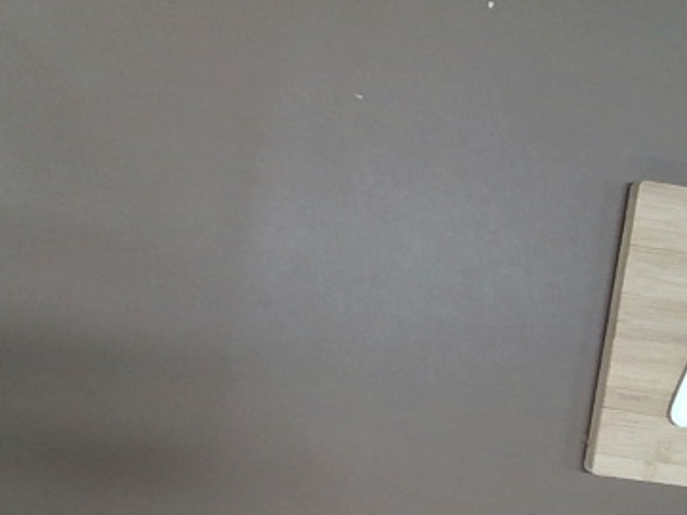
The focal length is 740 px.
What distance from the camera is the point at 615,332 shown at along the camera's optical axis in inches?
23.38

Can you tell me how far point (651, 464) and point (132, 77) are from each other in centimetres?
51.2

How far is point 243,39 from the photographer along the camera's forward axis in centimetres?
58.5

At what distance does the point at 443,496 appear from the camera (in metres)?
0.586

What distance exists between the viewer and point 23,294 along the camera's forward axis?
55.8 cm

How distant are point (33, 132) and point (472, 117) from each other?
0.340 meters

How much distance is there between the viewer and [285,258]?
58.1 cm

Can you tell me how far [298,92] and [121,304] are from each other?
21.4 centimetres

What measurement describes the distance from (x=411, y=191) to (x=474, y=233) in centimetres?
6.0

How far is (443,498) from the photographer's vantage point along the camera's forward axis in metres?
0.586

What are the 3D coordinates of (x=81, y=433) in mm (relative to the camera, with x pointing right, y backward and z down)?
(-205, -558, 138)

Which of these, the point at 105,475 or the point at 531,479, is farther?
the point at 531,479

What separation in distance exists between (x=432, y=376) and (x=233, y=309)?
0.167 metres

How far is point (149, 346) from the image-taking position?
567mm

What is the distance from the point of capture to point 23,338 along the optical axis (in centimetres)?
55.7

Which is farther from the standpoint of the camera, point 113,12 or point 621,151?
point 621,151

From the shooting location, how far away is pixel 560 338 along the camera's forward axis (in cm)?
60.2

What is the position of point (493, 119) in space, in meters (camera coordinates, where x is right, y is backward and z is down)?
(0.117, -0.603, -0.108)

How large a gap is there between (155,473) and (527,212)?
36.1 centimetres

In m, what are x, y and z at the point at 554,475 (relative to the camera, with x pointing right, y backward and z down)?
(0.173, -0.597, 0.179)
